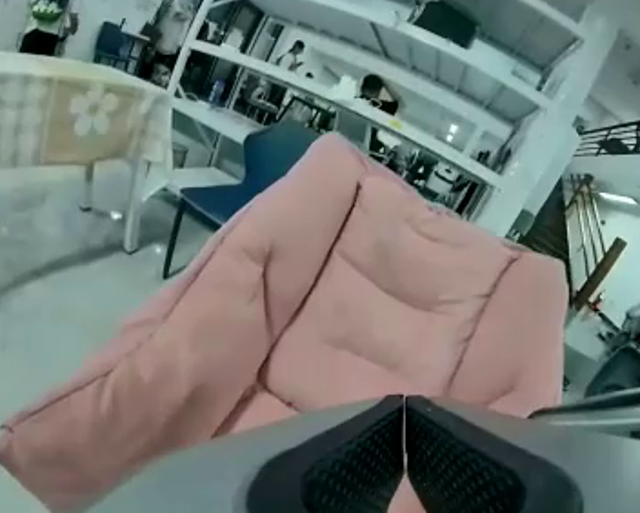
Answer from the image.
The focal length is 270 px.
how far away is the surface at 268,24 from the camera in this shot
174.2 centimeters
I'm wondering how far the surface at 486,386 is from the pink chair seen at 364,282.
30.9 centimeters
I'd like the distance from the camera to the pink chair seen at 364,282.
54.3 centimeters
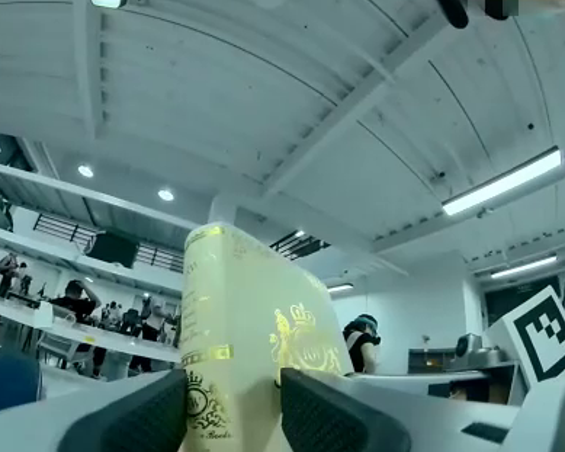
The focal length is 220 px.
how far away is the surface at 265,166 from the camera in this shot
230.8 centimeters
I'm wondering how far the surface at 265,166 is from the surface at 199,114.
83.4 centimeters
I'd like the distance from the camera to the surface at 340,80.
150.2 centimeters
